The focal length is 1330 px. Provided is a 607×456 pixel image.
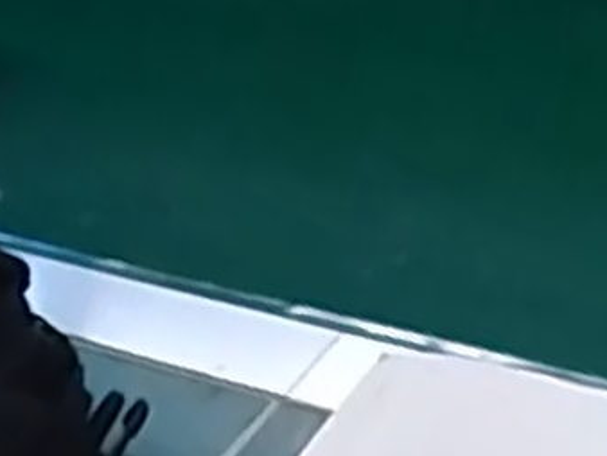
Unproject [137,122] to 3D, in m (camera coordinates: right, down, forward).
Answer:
(-0.104, -0.066, 0.843)

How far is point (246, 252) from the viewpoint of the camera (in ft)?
2.798

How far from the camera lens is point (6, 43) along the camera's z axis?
0.848m

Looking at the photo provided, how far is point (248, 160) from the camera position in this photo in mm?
877

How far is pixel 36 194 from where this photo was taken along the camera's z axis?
29.67 inches

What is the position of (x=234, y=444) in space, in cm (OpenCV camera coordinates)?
(-2.2, 7.0, 44.2)

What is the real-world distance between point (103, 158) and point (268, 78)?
14.9cm

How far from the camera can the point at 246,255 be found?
0.853m

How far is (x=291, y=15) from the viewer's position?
0.916 metres

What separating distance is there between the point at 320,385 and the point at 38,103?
1.329 ft

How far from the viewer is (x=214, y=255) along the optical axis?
2.738 ft

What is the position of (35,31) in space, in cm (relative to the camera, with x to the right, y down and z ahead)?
(-17.6, -13.0, 88.4)

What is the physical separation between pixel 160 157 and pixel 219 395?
0.402 m

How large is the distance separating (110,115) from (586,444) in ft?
1.593

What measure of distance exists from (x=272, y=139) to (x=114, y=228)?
15.5 centimetres

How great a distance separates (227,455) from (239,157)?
0.454 metres

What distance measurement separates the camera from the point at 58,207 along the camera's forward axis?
0.753m

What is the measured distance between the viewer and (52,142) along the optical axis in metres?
0.797
